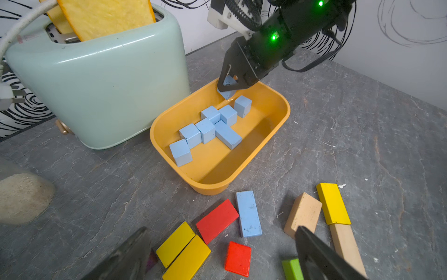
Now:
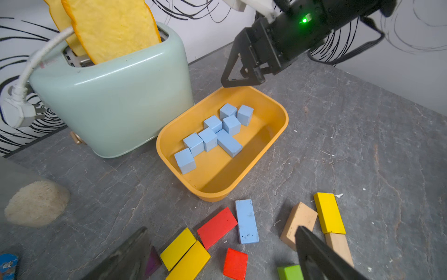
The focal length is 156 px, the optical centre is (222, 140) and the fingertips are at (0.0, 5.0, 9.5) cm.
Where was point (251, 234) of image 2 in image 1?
[253, 227]
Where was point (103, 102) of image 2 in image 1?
[91, 84]
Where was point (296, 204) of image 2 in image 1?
[299, 195]
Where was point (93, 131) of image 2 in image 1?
[81, 118]
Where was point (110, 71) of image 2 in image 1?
[99, 50]
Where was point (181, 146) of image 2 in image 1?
[177, 137]
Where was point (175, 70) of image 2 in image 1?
[171, 55]
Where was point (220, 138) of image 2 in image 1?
[218, 130]
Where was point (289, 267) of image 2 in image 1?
[295, 260]
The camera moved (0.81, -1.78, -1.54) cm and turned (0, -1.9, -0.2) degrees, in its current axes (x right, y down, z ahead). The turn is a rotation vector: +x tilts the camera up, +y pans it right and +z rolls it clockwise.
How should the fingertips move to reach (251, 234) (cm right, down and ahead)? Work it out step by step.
Same point in image 1: (253, 227)
Lens distortion: small
Corrected for the turn = (253, 227) rotated by (0, 1.9, 0.2) degrees = (258, 228)
Parallax in x = 258 − 251 = 7 px, too small to triangulate
Depth ≈ 24.1 cm
Right of the camera ≈ 4.4 cm
Down from the camera ≈ 13.5 cm
Offset = (right, down, depth) − fingertips = (4.4, 13.5, 24.1) − (0.0, 5.0, 9.5) = (4.4, 8.5, 14.6) cm
Is that point where the fingertips would close? no
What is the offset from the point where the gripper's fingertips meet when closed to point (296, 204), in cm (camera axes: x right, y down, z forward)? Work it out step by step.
Same point in image 1: (299, 195)
Lens distortion: small
Corrected for the turn = (299, 195) rotated by (0, 1.9, 0.2) degrees = (305, 196)
Parallax in x = 305 − 296 = 9 px, too small to triangulate
Depth ≈ 26.5 cm
Right of the camera ≈ 12.6 cm
Down from the camera ≈ 10.1 cm
Offset = (right, down, depth) − fingertips = (12.6, 10.1, 26.5) − (0.0, 5.0, 9.5) = (12.6, 5.1, 17.0) cm
Is that point where the fingertips would close? no
